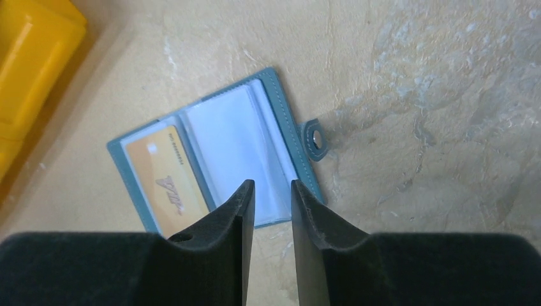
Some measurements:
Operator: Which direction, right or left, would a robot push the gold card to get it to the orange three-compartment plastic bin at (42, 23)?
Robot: left
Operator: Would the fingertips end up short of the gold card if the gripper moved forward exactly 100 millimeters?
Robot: No.
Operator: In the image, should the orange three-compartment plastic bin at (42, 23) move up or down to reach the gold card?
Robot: down
